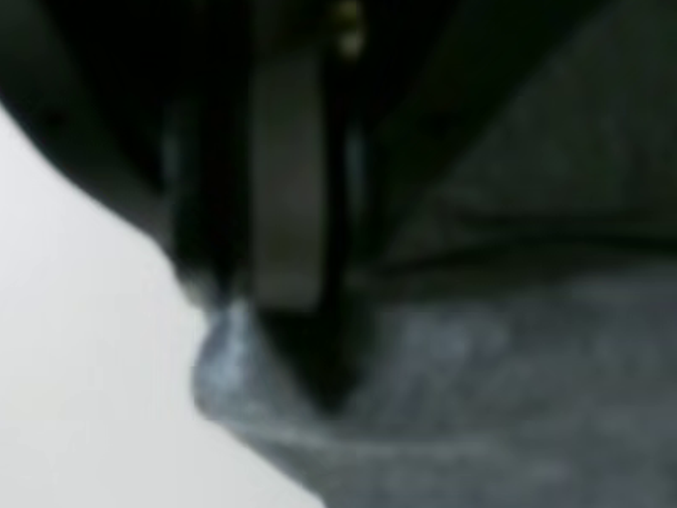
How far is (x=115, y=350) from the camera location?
0.545 ft

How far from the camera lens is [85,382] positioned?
0.17 metres

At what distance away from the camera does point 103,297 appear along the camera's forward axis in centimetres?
16.6

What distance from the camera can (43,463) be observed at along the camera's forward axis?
0.17 metres

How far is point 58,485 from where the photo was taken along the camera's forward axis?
16.8cm

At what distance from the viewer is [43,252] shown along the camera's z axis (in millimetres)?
165
